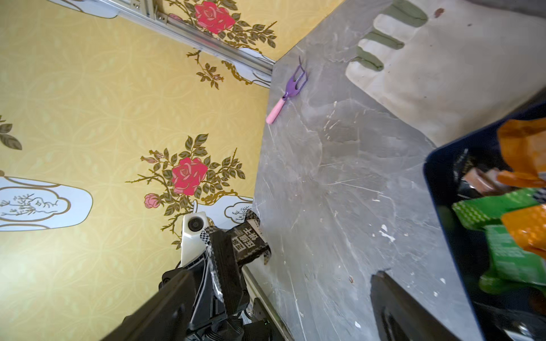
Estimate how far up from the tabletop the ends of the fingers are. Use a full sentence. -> To bring its tips level with the tabletop, the hand must descend 0.225 m.
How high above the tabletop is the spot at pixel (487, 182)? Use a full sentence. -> Relative to the tabletop, the height of the spot at pixel (487, 182) is 0.024 m.
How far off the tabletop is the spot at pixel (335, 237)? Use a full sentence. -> Relative to the tabletop, the height of the spot at pixel (335, 237) is 0.000 m.
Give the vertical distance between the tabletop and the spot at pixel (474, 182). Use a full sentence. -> The spot at pixel (474, 182) is 0.024 m above the tabletop.
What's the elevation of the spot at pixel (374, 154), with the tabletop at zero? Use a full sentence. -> The spot at pixel (374, 154) is 0.000 m above the tabletop.
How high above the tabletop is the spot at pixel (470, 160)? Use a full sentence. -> Measured up from the tabletop, the spot at pixel (470, 160) is at 0.020 m.
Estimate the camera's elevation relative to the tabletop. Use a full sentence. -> The camera is 0.281 m above the tabletop.
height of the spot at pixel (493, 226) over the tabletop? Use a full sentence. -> Relative to the tabletop, the height of the spot at pixel (493, 226) is 0.029 m.
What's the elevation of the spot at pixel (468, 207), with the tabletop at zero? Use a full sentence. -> The spot at pixel (468, 207) is 0.028 m above the tabletop.
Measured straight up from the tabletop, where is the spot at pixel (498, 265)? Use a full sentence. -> Measured up from the tabletop, the spot at pixel (498, 265) is at 0.027 m.
